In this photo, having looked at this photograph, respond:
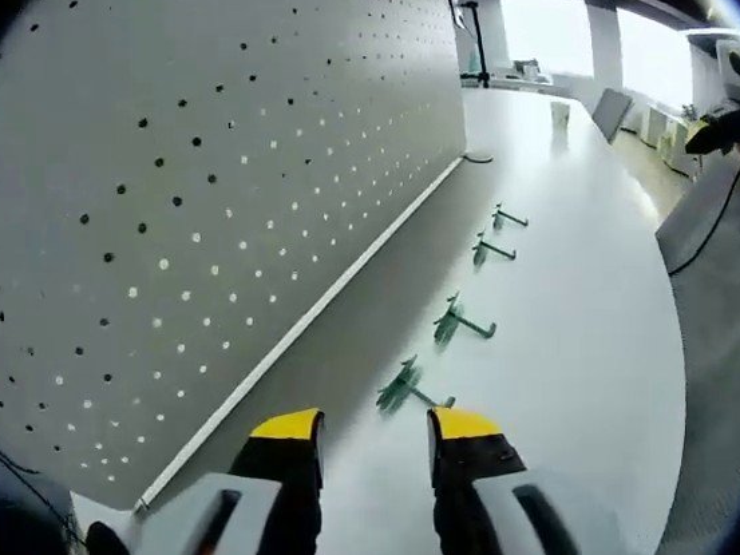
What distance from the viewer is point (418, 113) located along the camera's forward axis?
1.024ft

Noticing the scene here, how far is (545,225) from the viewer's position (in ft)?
0.961

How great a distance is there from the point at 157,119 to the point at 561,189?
1.592 feet

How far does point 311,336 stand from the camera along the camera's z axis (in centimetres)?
23.7

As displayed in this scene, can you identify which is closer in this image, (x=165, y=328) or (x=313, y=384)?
(x=165, y=328)

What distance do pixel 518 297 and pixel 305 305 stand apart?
18.7cm

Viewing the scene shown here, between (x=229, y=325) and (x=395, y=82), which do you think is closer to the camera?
(x=229, y=325)

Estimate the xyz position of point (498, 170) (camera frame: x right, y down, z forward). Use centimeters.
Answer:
(21.9, -18.3, 42.4)

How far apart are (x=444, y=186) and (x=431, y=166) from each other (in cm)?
4.0

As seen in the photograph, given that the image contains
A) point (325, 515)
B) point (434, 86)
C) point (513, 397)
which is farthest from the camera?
point (434, 86)

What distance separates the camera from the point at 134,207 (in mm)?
107

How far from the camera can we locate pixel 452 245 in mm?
295

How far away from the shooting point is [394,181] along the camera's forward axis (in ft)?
1.009

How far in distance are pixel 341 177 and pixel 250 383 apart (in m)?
0.190

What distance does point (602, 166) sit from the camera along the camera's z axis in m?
0.407

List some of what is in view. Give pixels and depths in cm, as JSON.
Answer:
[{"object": "white table", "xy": [582, 353], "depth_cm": 16.9}, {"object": "big white perforated mounting plate", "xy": [208, 179], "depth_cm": 14.0}]

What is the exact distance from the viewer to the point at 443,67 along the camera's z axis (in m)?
0.339

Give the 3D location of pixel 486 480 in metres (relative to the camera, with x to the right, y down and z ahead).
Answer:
(0.030, 0.053, 0.055)
